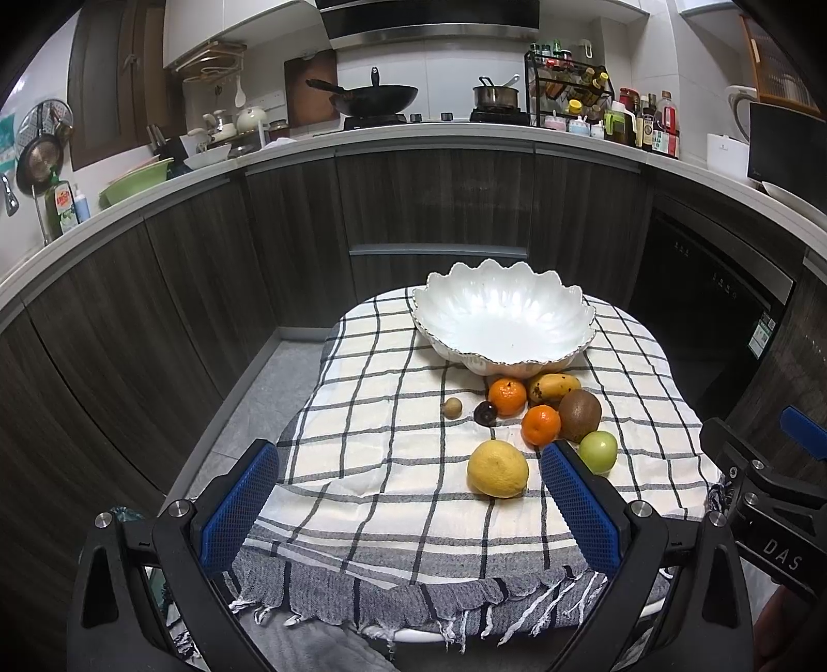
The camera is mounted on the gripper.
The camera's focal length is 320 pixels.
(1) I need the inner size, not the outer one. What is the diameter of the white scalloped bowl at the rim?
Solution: 27.1 cm.
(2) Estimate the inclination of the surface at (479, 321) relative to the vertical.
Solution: 88°.
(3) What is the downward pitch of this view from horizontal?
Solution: 35°.
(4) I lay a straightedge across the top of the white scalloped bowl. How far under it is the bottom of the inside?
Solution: 6.1 cm.
